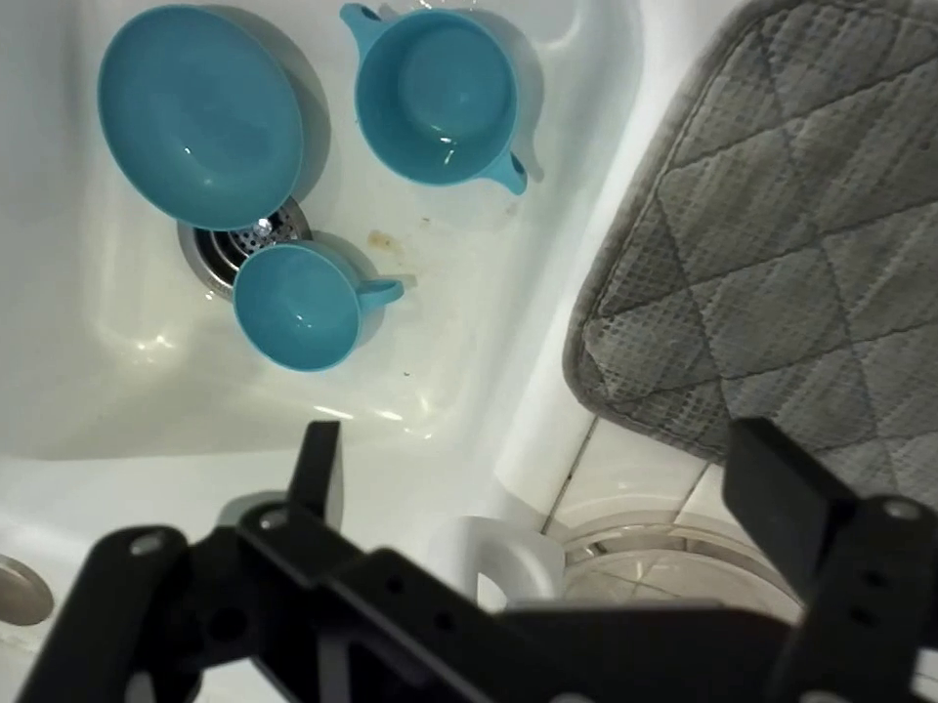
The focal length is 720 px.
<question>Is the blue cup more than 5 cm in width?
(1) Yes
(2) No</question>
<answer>1</answer>
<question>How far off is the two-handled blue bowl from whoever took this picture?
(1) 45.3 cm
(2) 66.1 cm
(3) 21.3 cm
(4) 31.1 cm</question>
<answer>1</answer>
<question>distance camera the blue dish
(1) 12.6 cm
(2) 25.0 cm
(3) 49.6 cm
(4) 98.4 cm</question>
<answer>3</answer>
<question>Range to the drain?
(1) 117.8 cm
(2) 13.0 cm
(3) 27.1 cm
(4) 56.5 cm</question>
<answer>4</answer>
